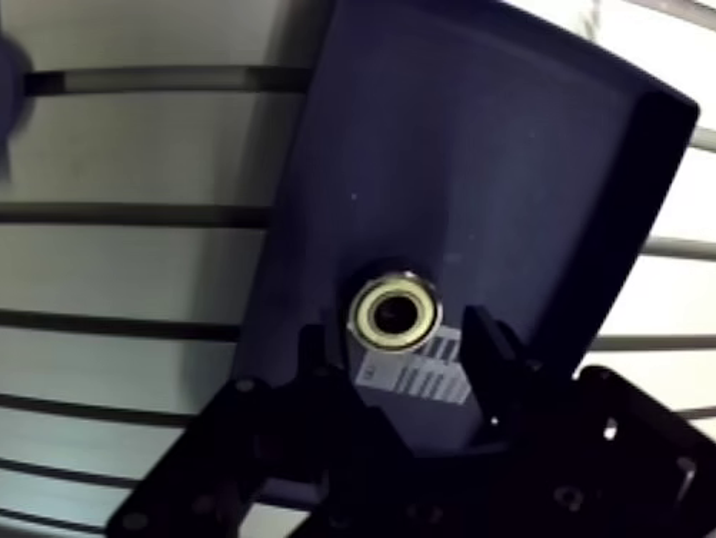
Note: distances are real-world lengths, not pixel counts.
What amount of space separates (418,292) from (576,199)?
70 mm

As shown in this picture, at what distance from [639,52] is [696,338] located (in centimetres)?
15.4

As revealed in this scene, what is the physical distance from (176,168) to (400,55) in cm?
8.6

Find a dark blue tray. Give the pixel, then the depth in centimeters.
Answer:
(463, 172), 18.6 centimeters

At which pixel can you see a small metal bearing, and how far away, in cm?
(396, 311), 19.9 cm

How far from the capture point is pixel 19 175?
17.6 centimetres

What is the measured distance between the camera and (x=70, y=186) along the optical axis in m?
0.180

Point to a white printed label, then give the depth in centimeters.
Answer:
[413, 375], 22.3 centimeters

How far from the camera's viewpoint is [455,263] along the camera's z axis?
202 millimetres

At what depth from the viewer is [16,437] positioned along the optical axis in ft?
0.767

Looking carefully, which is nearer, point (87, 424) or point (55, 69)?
point (55, 69)

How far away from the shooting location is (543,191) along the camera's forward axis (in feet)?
0.627

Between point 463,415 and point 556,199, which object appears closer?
point 556,199

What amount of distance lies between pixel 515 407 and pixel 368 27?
4.72 inches

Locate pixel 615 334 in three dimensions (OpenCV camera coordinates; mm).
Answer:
(119, 29, 232)

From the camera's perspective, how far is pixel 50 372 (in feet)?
0.712

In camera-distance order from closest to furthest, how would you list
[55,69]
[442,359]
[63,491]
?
[55,69]
[442,359]
[63,491]

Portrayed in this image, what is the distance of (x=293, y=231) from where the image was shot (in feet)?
0.624

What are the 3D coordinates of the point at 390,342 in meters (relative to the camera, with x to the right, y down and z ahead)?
(0.012, 0.027, 0.199)

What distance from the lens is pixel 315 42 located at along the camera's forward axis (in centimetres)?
16.8
